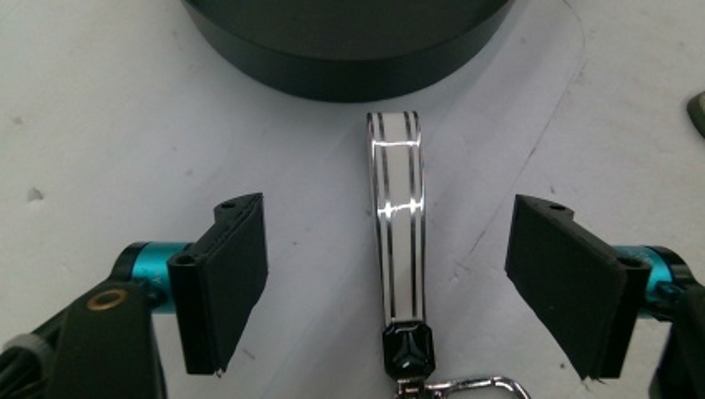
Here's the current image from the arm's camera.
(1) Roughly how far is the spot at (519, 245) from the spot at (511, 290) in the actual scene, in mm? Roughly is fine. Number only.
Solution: 46
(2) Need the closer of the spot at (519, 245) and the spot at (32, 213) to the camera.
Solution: spot at (519, 245)
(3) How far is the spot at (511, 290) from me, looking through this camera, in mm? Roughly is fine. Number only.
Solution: 131
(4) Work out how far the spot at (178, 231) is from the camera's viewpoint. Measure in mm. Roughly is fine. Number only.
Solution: 135
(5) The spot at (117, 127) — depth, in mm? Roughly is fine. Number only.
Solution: 144
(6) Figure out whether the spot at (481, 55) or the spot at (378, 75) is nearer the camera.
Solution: spot at (378, 75)
